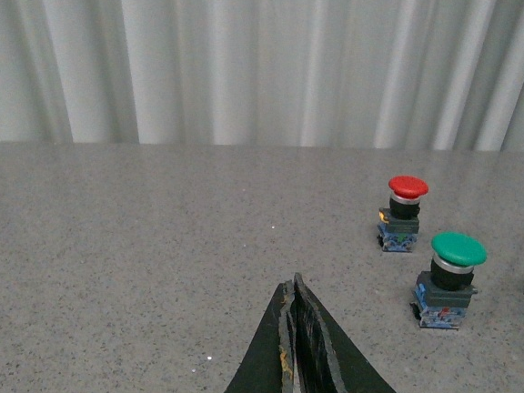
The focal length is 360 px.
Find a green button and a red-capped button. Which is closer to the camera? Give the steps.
Green button: at (458, 248), depth ≈ 27.3 cm
Red-capped button: at (409, 187), depth ≈ 35.3 cm
Depths: 27.3 < 35.3
Closer to the camera: green button
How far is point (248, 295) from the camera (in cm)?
32.9
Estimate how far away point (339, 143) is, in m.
0.690
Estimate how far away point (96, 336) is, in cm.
28.5
